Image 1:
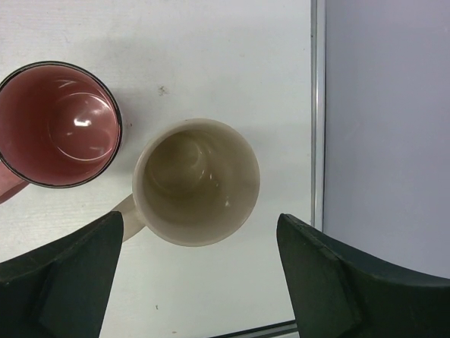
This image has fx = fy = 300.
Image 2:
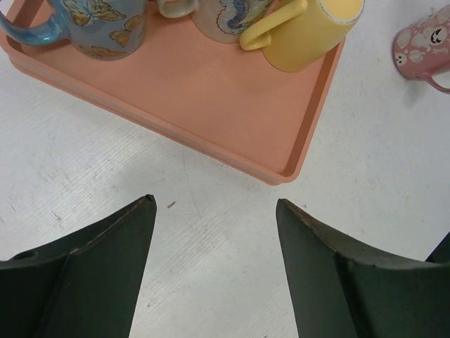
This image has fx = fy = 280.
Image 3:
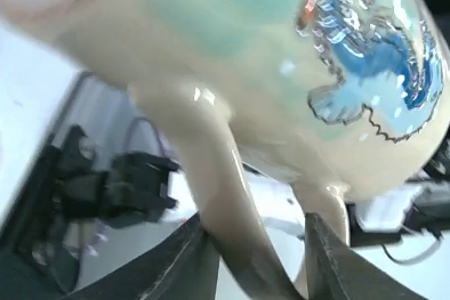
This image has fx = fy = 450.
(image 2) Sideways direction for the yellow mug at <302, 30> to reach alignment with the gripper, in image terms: left.
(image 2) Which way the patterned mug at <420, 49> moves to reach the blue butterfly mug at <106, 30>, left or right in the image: left.
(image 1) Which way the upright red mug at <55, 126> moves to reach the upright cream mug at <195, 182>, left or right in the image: right.
